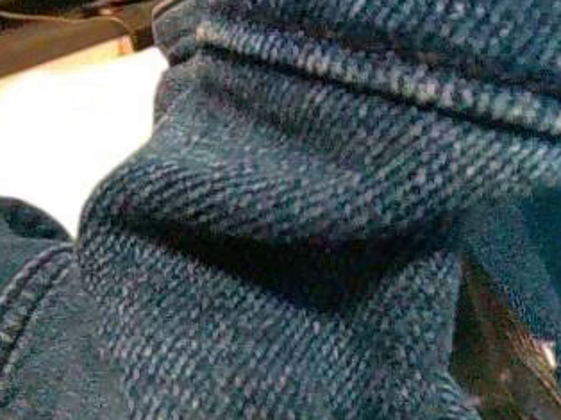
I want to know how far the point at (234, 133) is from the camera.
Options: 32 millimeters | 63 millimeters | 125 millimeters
63 millimeters

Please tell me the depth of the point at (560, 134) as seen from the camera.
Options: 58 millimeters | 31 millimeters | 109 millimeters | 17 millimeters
58 millimeters

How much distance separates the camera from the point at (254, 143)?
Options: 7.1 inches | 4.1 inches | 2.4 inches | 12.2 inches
2.4 inches

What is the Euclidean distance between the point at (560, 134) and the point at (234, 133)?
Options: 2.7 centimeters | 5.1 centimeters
2.7 centimeters

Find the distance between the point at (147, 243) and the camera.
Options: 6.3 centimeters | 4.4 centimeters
6.3 centimeters

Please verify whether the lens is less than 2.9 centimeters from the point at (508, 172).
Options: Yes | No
No

